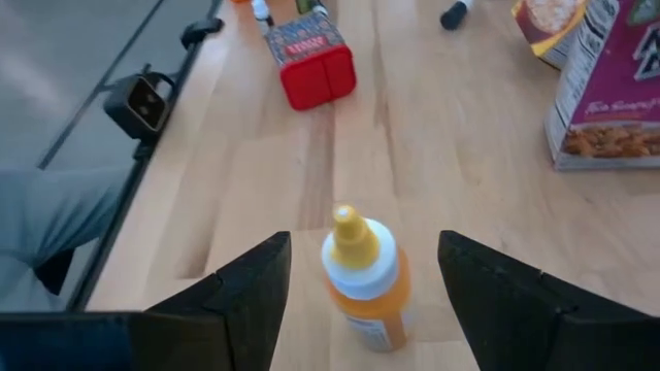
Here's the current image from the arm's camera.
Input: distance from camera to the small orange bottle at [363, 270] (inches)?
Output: 4.5 inches
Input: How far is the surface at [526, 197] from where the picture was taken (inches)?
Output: 8.6 inches
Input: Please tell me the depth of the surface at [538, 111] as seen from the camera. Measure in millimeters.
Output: 257 millimeters
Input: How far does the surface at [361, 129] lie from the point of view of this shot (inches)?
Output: 11.3 inches
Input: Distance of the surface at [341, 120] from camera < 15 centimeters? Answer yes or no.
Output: no
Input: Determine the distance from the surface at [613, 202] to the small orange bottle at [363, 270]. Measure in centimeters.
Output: 18.7 centimeters
